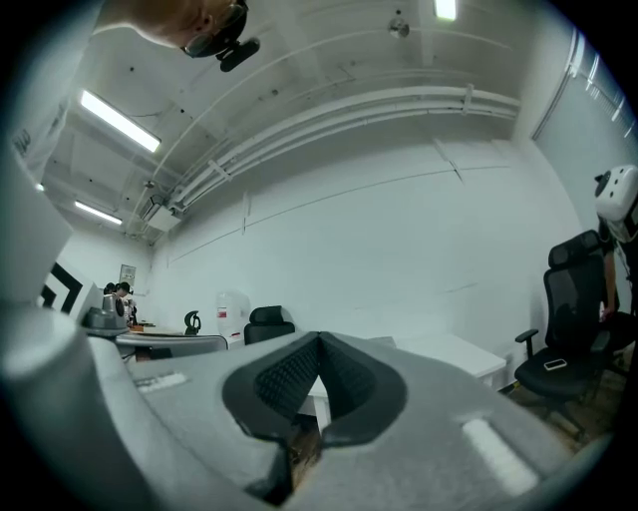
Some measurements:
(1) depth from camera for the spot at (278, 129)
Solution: Approximately 1.21 m
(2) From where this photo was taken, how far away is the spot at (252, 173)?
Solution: Approximately 2.12 m
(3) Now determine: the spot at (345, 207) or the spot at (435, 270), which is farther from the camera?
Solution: The spot at (345, 207)
